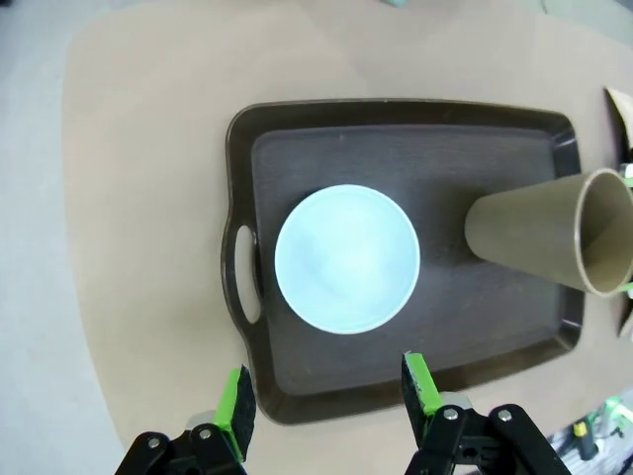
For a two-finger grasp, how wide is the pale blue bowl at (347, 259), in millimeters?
~114 millimeters
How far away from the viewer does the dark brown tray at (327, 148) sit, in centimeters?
~32.0 centimeters
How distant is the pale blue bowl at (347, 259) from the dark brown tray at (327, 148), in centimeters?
~10.2 centimeters
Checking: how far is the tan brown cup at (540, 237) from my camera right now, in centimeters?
~21.5 centimeters
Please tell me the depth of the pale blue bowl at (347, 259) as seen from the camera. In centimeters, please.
~30.8 centimeters
